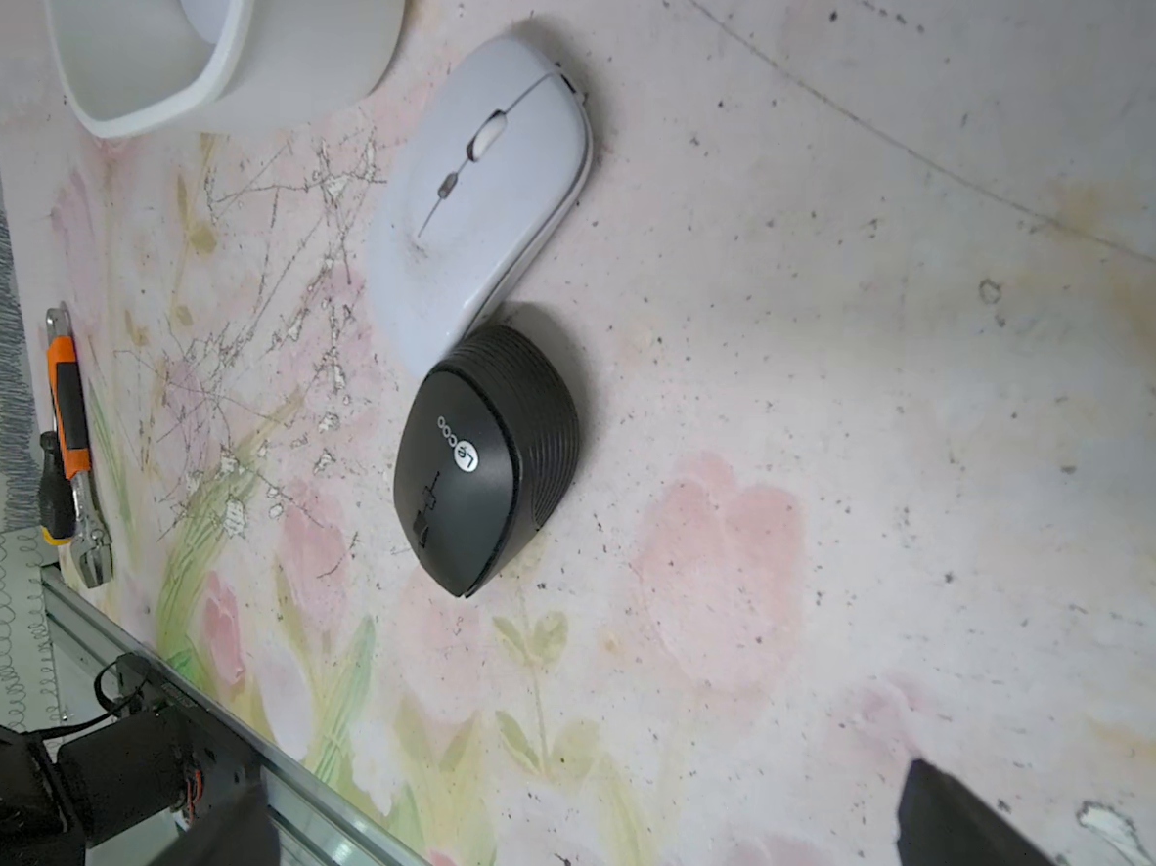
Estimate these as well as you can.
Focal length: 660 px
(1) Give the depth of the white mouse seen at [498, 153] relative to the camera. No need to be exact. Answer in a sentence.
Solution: Along the camera's viewing axis, the white mouse seen at [498, 153] is 19 cm out.
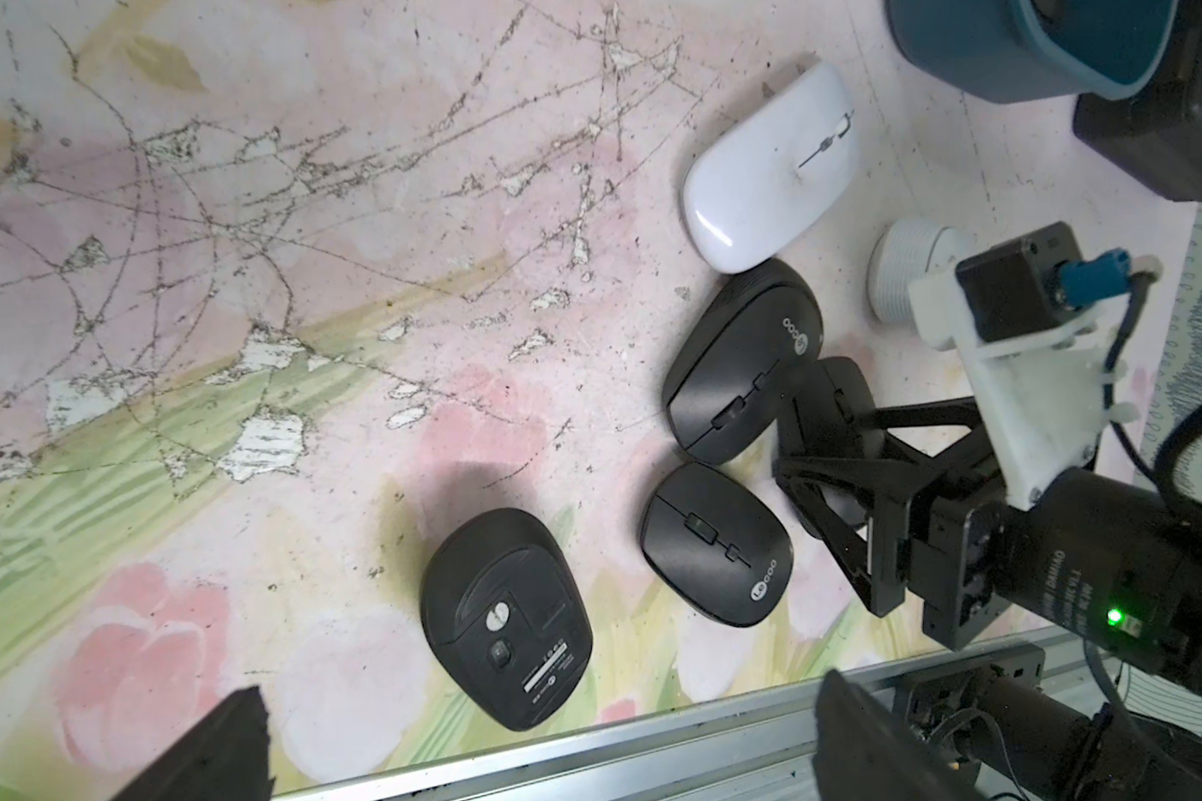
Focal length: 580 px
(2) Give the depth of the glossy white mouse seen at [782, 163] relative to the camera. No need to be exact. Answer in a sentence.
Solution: Along the camera's viewing axis, the glossy white mouse seen at [782, 163] is 25 cm out.
